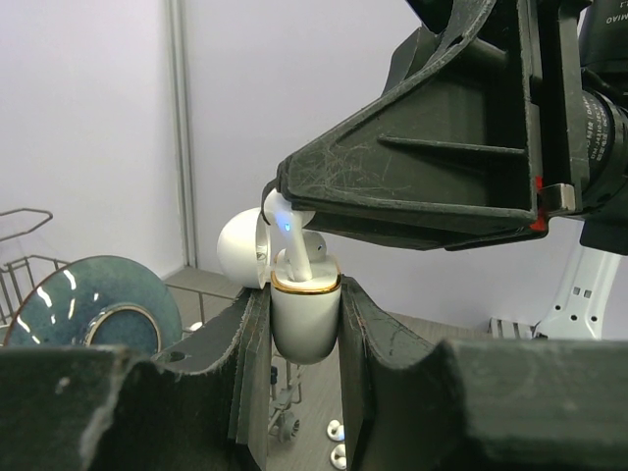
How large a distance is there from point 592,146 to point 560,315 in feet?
1.130

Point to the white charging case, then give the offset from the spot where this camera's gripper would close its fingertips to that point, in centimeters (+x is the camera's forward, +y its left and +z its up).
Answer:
(305, 324), offset (-3.4, -0.1, -0.8)

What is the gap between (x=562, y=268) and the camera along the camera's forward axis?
0.694 metres

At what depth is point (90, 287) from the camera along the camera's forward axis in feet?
1.332

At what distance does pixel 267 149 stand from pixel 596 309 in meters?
0.647

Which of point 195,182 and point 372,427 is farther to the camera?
point 195,182

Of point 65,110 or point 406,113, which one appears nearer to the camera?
point 406,113

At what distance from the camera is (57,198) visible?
2.136ft

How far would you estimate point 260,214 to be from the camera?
119mm

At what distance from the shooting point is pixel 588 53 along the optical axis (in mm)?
184

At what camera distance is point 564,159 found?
12.9 centimetres

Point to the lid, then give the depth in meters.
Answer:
(240, 250), 0.112 meters

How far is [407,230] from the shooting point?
5.49 inches

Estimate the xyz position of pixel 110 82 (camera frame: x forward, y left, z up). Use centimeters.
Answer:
(70.8, 38.0, 28.7)

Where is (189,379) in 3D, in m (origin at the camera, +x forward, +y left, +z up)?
(0.043, 0.014, -0.016)

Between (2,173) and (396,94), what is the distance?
0.666 metres

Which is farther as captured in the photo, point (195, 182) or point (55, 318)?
point (195, 182)

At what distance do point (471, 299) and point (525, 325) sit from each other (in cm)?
11.1

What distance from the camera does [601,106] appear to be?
0.160 metres
